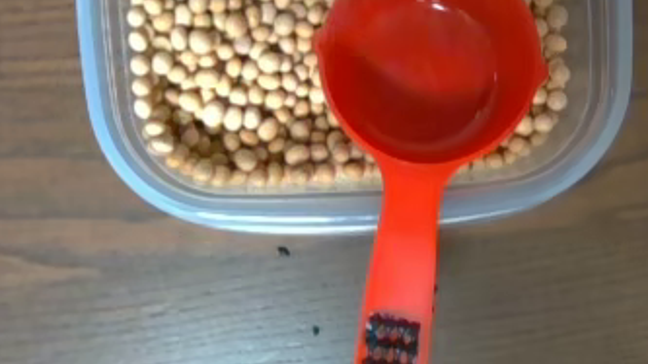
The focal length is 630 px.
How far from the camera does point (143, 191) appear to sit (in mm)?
191

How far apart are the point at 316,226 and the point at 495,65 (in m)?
0.074

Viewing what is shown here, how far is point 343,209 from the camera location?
200 mm

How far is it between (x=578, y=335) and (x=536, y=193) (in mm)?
101

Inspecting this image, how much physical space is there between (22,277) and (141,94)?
12.0 centimetres

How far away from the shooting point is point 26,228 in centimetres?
26.7

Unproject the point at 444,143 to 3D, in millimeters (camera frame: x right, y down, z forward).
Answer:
(37, -12, 190)

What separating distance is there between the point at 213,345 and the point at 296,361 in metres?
0.036

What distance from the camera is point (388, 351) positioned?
182mm

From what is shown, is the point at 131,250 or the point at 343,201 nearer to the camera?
the point at 343,201

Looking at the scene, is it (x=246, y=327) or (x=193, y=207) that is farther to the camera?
(x=246, y=327)

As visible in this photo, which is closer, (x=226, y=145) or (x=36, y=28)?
(x=226, y=145)

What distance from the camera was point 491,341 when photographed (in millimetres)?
260

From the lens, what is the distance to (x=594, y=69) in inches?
7.42

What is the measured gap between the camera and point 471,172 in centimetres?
20.8

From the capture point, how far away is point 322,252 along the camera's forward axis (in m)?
0.261

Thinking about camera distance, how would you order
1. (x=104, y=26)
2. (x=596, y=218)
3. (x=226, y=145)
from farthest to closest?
1. (x=596, y=218)
2. (x=226, y=145)
3. (x=104, y=26)

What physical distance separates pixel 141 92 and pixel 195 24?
0.090 feet

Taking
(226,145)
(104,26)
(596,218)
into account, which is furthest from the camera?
(596,218)

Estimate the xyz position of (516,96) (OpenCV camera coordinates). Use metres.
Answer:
(0.058, -0.026, 0.187)

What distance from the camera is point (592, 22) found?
190mm

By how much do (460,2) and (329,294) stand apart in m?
0.129

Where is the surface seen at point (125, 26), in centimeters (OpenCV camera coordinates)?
(-5.9, -4.7, 19.6)
